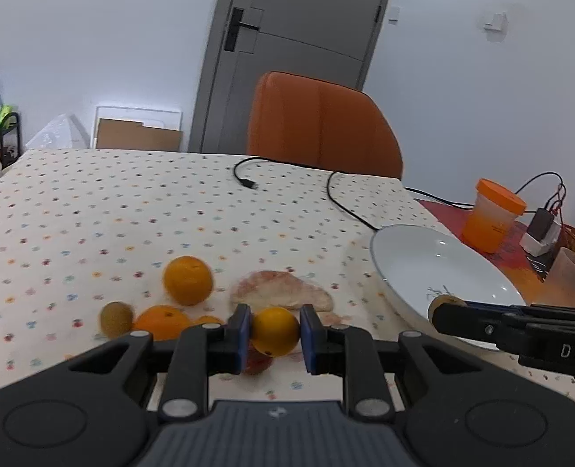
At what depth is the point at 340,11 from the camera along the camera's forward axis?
4.787 feet

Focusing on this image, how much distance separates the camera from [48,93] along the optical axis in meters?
1.261

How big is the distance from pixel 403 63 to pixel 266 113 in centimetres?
115.6

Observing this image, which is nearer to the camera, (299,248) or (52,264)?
(52,264)

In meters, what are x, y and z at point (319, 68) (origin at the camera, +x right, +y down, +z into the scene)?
(0.178, -0.890, 1.616)

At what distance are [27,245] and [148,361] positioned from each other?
25.9 centimetres

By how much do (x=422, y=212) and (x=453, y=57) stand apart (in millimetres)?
953

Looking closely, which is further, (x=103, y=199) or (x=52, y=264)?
(x=103, y=199)

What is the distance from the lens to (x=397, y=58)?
4.678 feet

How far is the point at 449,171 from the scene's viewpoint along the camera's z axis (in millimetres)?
1149

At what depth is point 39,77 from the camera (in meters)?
1.195

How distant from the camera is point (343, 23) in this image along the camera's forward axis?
4.909 feet

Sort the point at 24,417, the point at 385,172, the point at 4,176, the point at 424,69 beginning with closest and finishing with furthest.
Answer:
1. the point at 24,417
2. the point at 4,176
3. the point at 385,172
4. the point at 424,69

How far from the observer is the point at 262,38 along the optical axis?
1.452 m

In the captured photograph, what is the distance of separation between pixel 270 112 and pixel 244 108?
112.0 cm

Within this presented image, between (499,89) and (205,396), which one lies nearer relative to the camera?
(205,396)

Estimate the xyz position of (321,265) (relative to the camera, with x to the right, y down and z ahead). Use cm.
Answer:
(3.5, 3.2, 33.6)

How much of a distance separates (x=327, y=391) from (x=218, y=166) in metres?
0.384

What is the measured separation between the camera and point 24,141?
133.1 cm

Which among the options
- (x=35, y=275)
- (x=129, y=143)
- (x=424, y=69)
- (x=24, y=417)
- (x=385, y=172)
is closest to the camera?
(x=24, y=417)

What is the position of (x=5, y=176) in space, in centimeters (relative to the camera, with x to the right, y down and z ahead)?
(-38.2, -7.8, 32.0)

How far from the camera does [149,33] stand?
4.238 feet

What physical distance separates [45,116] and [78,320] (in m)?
1.730
